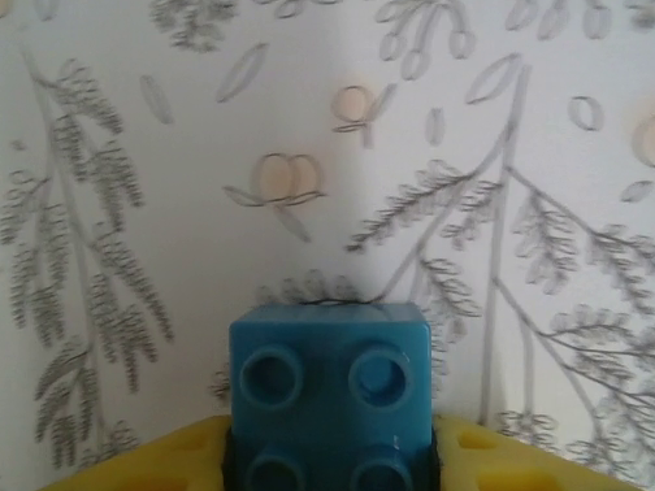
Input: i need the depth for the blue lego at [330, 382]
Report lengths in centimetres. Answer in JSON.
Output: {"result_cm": 7.7}
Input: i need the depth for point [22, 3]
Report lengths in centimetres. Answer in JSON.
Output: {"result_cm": 10.7}
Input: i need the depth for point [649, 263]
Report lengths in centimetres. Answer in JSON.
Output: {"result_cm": 8.9}
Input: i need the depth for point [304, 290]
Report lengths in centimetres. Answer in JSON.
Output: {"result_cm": 9.9}
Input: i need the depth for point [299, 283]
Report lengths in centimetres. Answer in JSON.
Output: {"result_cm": 9.9}
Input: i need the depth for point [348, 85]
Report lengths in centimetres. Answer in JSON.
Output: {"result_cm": 9.7}
